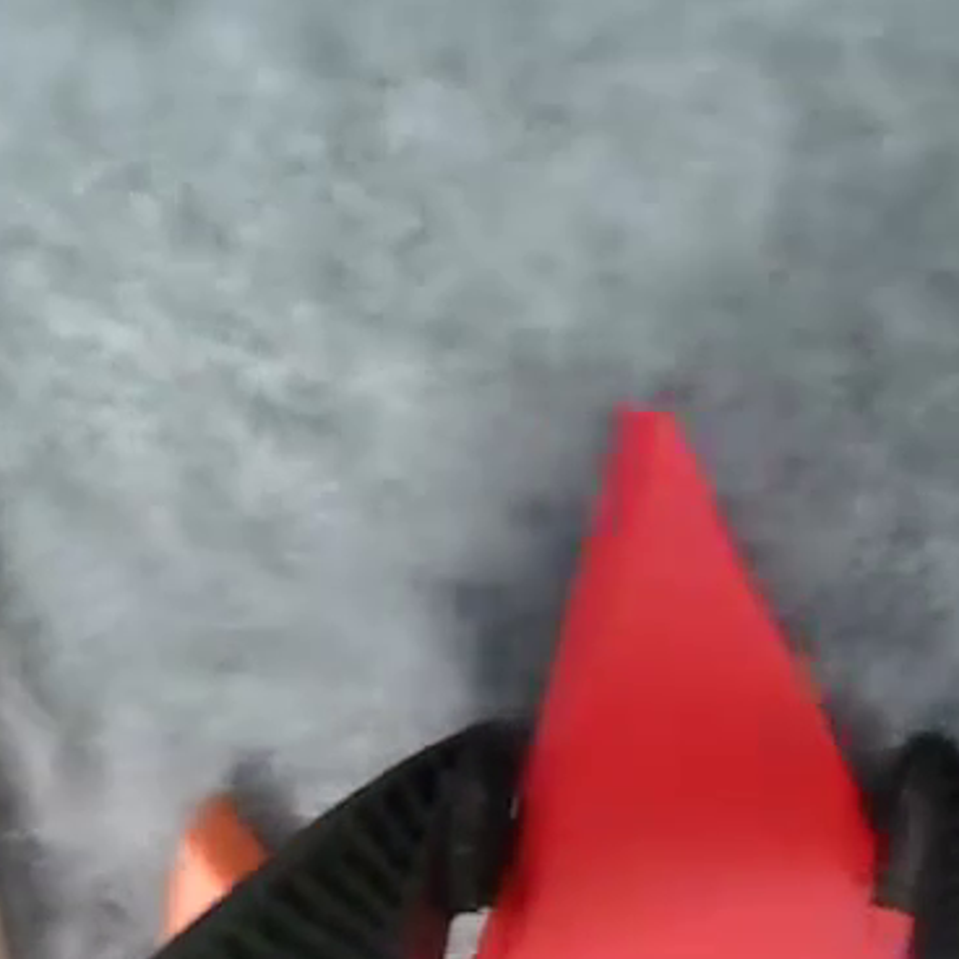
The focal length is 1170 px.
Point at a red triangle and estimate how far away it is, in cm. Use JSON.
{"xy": [686, 949], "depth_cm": 11.5}
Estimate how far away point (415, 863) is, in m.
0.101
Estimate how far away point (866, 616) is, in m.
0.107
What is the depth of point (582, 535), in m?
0.106
